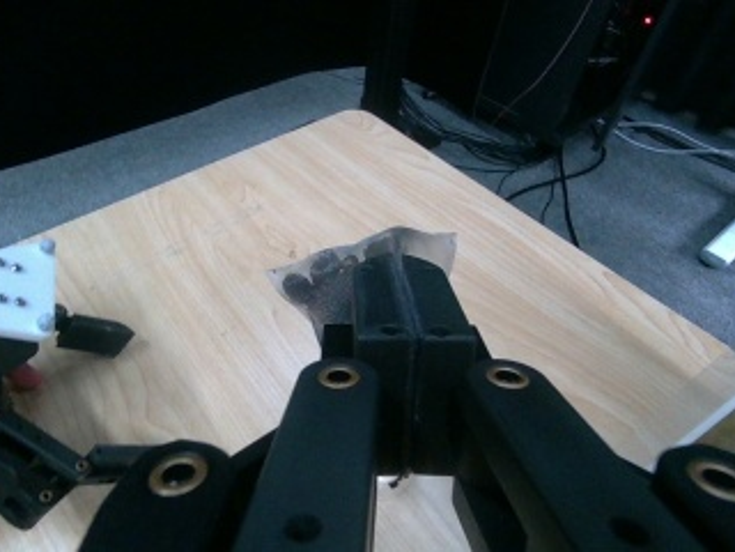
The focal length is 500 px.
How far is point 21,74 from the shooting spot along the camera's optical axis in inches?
38.25

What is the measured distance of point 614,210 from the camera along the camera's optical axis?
4.938 ft

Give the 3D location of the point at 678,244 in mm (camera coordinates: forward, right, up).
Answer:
(1429, 866, 87)

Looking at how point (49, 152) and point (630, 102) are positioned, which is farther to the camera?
point (630, 102)

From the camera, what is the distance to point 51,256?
0.229 metres

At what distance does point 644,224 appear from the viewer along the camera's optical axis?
1.475m

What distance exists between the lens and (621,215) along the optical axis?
4.894 feet

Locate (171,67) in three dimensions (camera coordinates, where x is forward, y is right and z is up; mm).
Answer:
(1178, -475, 502)

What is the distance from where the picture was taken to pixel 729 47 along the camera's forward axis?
1.705 m

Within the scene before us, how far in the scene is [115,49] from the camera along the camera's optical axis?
3.495 feet

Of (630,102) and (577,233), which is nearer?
(577,233)

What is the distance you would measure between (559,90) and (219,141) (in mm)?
1016

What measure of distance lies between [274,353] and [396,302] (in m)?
0.260

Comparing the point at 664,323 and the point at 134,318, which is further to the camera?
the point at 664,323

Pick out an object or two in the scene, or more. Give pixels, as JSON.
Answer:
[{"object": "packet", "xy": [318, 279]}]

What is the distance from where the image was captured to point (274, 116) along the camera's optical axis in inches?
65.14

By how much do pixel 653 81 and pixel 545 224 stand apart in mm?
978

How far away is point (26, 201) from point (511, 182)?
135.9 centimetres
